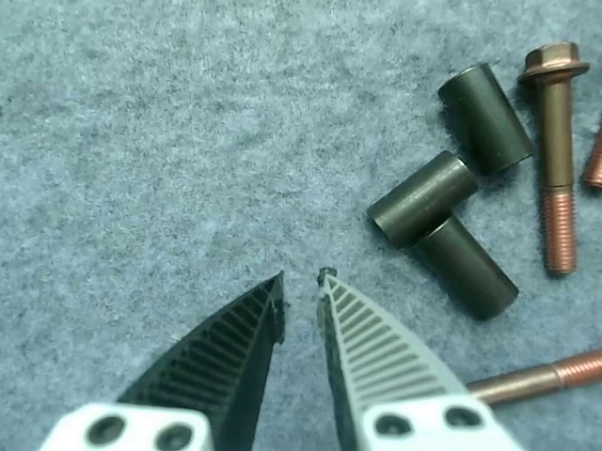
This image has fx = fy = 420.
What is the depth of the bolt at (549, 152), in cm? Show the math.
Actual span ≈ 7.1 cm
Opposite edges: (543, 258), (556, 44)
Span in pixels = √((556 − 543)² + (258 − 44)²) = 214 px
Depth = focal length × actual span ÷ span in pixels = 420 × 7.1 ÷ 214 = 13.9 cm
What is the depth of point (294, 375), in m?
0.157
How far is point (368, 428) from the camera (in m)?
0.073
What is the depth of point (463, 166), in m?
0.136
